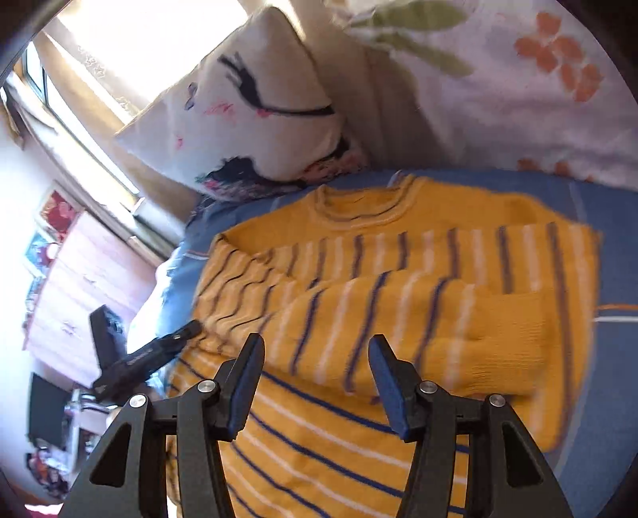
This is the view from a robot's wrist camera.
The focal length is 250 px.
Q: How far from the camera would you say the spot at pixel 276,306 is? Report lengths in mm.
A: about 222 mm
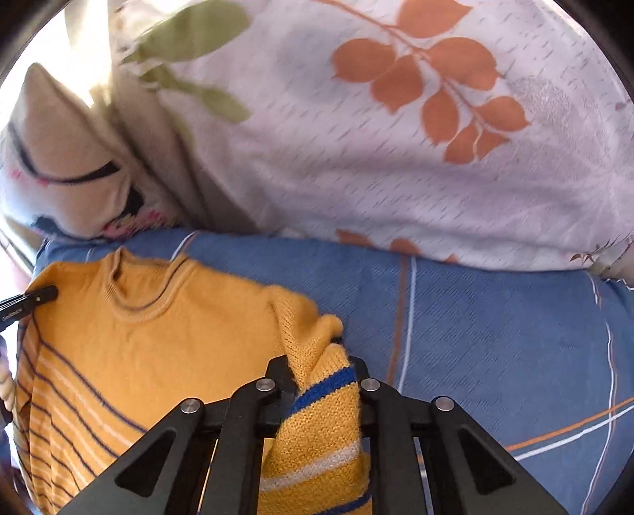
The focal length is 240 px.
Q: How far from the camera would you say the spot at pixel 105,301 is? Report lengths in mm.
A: about 194 mm
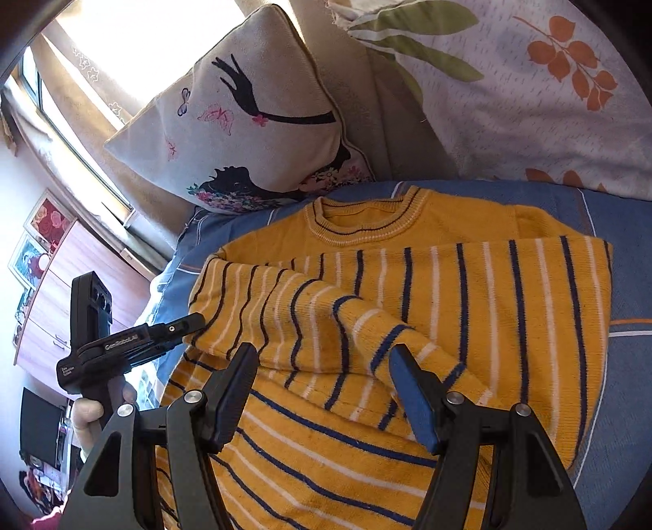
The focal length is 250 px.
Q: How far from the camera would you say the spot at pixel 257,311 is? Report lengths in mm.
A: about 217 mm
